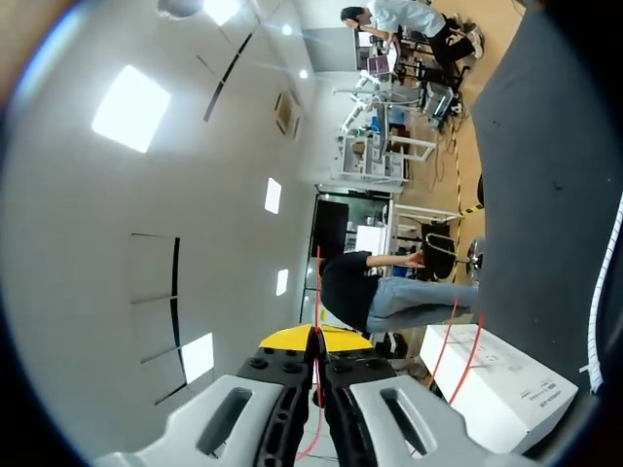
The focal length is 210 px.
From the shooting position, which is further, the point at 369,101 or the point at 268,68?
the point at 268,68

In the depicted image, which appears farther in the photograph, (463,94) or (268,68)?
(268,68)

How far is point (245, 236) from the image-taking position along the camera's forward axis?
2.980 m

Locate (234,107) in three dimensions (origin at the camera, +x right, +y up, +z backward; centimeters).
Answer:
(-105.3, 166.1, -207.4)

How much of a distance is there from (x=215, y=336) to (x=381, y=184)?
4.496m

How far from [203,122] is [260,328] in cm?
370.3

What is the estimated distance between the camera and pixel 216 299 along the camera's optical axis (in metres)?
2.376

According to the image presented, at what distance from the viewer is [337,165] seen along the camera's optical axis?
4519 mm

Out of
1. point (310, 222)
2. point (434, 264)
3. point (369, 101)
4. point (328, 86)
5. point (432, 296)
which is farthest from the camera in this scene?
point (310, 222)

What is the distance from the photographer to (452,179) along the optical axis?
1834 millimetres

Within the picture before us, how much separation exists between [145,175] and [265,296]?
317.4cm

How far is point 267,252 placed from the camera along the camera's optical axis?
12.394 feet

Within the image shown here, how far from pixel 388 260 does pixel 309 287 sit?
16.883 feet

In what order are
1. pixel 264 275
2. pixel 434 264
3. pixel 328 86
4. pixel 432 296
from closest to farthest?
pixel 432 296 < pixel 434 264 < pixel 264 275 < pixel 328 86

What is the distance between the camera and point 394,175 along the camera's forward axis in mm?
4074

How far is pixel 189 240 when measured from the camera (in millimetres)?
1823

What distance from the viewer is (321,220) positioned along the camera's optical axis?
2155 millimetres

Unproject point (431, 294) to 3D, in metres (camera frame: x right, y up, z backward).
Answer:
(0.678, -0.333, -1.045)

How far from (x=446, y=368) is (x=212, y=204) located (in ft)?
8.007

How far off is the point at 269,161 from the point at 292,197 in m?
1.417

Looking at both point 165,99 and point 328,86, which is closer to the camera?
point 165,99

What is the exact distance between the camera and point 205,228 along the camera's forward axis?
2073 millimetres

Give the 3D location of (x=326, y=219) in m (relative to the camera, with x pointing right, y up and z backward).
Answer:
(0.102, 0.196, -2.161)
